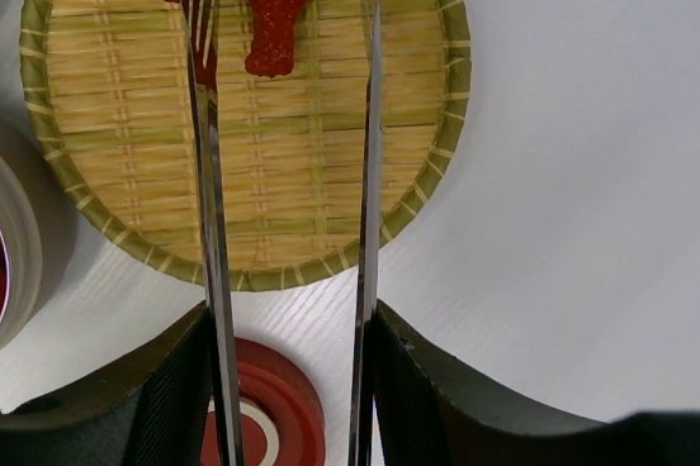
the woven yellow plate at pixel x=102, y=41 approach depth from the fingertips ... 109 mm
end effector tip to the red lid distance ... 128 mm
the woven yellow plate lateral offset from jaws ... 77 mm to the left
